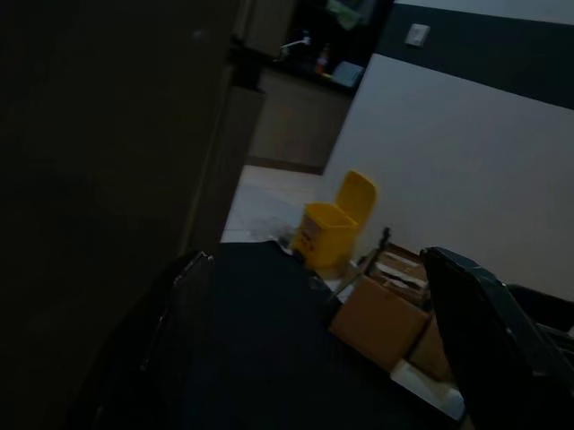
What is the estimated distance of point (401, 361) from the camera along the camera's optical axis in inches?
46.19

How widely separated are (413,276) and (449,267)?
3.881 ft

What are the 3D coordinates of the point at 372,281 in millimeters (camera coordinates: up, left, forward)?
(-227, -274, 1207)

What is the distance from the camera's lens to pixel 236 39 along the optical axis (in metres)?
0.392

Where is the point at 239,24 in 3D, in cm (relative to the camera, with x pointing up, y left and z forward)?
(19.6, 5.2, 38.3)

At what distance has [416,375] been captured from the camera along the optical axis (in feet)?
3.785

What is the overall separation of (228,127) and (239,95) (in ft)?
0.128

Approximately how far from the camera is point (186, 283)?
0.089 metres

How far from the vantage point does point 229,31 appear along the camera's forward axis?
379 mm

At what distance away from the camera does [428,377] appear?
1.146 metres

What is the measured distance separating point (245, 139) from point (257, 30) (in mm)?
129

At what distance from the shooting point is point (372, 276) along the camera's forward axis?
48.55 inches

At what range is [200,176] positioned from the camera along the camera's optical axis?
1.449ft

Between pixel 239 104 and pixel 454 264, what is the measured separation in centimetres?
38.5

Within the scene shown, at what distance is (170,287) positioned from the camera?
85mm

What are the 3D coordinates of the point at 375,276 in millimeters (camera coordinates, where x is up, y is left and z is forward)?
(-213, -287, 1227)
